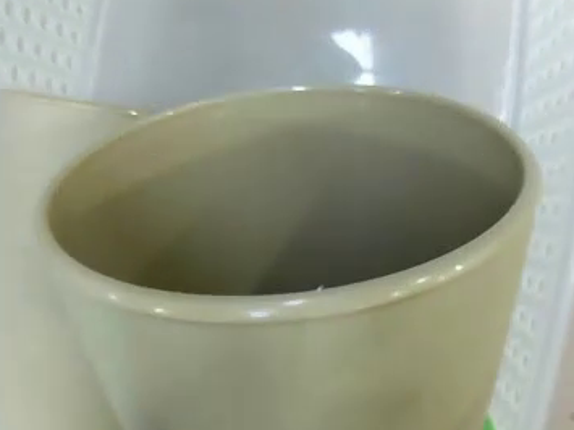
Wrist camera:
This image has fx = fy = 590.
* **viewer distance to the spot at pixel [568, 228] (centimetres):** 16.1
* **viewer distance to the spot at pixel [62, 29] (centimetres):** 23.1
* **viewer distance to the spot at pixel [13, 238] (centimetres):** 16.4
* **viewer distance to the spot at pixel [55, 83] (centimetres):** 23.5
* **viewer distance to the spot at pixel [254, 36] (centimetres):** 25.9
